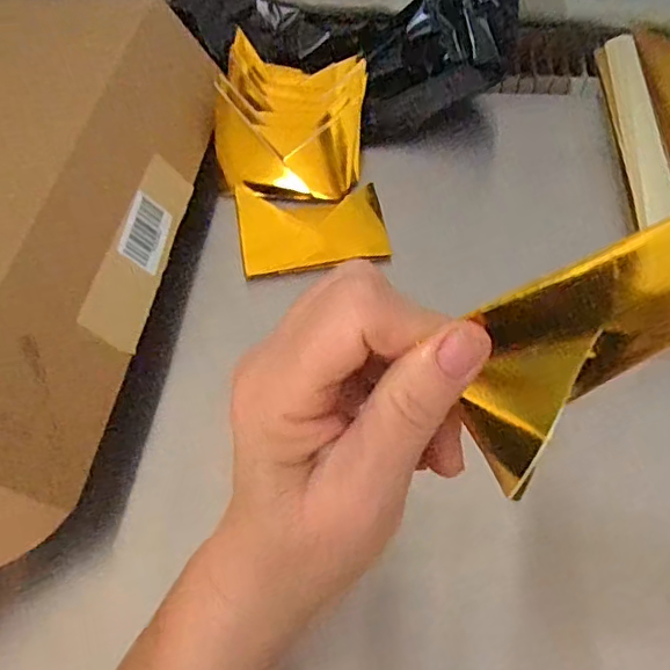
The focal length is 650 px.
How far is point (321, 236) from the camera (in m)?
0.44
